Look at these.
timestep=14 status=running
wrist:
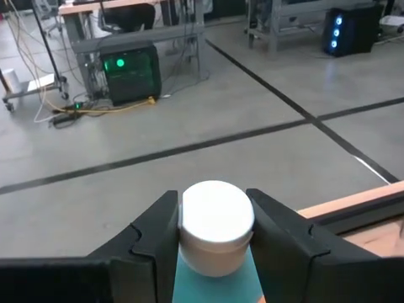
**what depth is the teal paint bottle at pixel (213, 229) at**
around 86 millimetres

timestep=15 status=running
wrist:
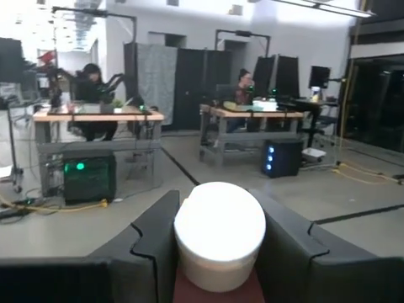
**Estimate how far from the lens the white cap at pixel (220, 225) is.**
around 81 millimetres

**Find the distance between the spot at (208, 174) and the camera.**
around 3560 millimetres

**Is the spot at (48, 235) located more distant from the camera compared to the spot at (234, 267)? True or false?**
true

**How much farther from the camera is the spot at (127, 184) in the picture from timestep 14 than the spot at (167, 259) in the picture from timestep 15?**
1574 millimetres

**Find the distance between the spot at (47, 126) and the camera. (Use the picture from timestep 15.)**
around 2577 millimetres

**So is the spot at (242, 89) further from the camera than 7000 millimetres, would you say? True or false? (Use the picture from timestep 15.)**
false

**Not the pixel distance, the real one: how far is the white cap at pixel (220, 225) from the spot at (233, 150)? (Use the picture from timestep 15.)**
around 3644 millimetres

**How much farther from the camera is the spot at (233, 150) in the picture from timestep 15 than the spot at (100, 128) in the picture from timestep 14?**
1467 millimetres

